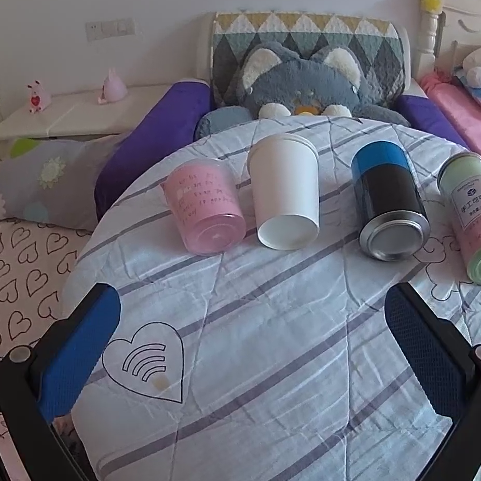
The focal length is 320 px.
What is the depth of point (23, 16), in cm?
109.6
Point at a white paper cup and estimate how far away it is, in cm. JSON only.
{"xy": [285, 192], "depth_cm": 26.6}
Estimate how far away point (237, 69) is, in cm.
100.1
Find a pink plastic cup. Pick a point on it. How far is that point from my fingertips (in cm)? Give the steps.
Where the fingertips would meet: at (249, 276), depth ≈ 13.1 cm
Pink plastic cup: at (204, 205), depth ≈ 25.7 cm
Ahead = object depth - fingertip depth = 25.7 - 13.1 = 12.6 cm
Right of the fingertips ≈ -3.7 cm
Down from the fingertips ≈ -2.5 cm
Straight-line distance = √(ahead² + right² + down²) = √(12.6² + (-3.7)² + (-2.5)²) = 13.4 cm
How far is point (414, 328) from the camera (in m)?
0.084
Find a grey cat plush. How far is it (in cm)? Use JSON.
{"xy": [302, 83], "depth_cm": 88.3}
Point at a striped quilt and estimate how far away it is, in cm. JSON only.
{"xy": [258, 345], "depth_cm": 20.9}
